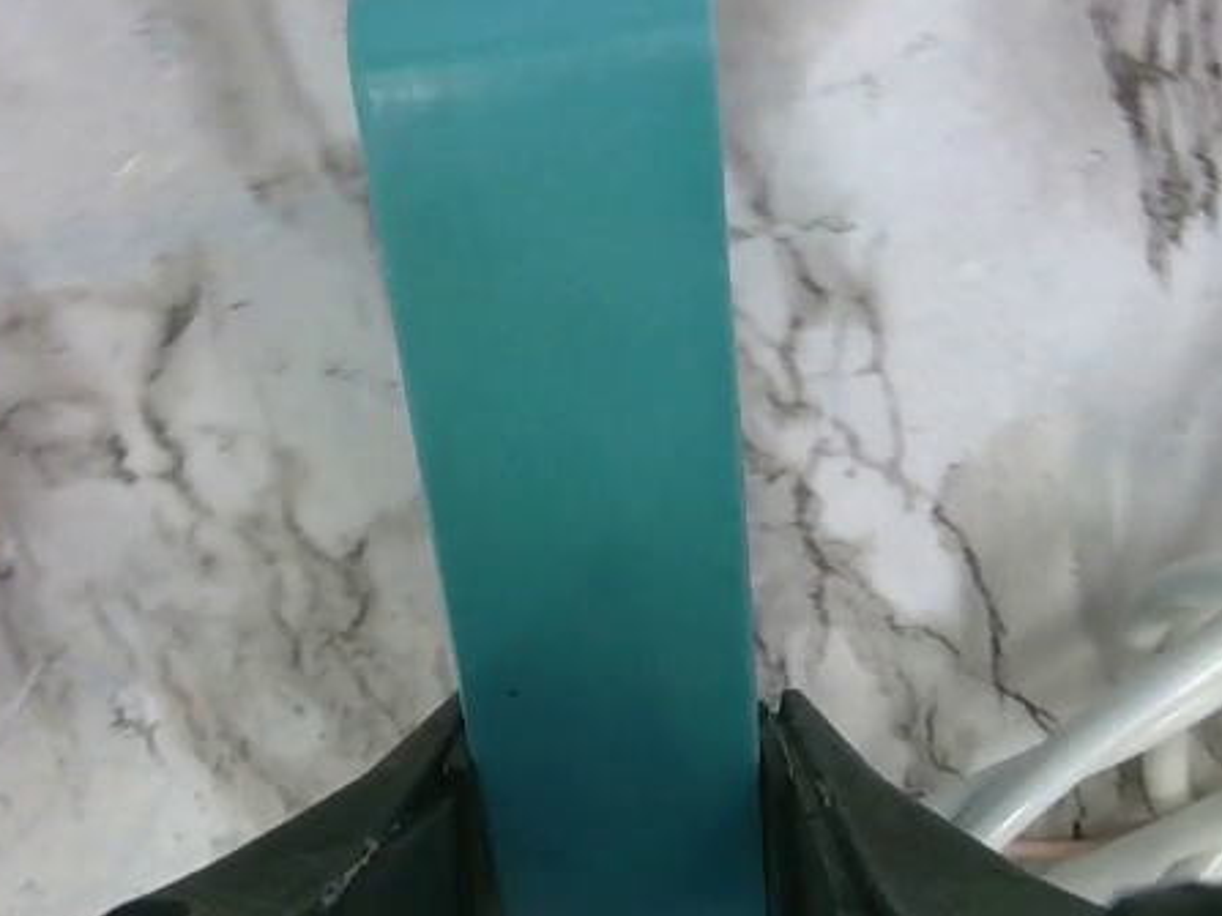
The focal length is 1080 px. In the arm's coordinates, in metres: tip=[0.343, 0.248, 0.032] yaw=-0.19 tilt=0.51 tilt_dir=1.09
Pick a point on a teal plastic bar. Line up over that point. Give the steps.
Teal plastic bar: at (539, 94)
Spot straight below the gripper: (641, 714)
Error right in the picture ≈ -0.010 m
Error up in the picture ≈ 0.078 m
Picture right, in the arm's axes = (cos(yaw), sin(yaw)) = (cos(-0.19), sin(-0.19)) = (0.982, -0.189)
Picture up, in the arm's axes = (-sin(yaw), cos(yaw)) = (0.189, 0.982)
Move = error right * picture right + error up * picture up = -0.010 * (0.982, -0.189) + 0.078 * (0.189, 0.982) = (0.005, 0.078) m
New position = tip + move = (0.343, 0.248) + (0.005, 0.078) = (0.348, 0.326) m
Distance to move = sqrt(0.005^2 + 0.078^2) = 0.078 m
Lined up already (within 0.02 m)? 0.078 >= 0.02, so no
